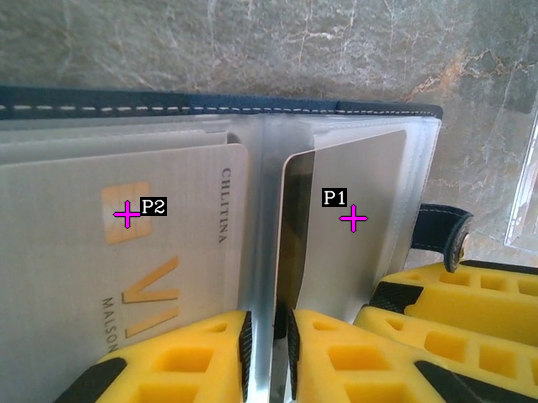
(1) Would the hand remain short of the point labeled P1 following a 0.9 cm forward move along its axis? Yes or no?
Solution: yes
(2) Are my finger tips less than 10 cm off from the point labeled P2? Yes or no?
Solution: yes
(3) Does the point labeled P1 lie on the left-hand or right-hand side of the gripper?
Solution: right
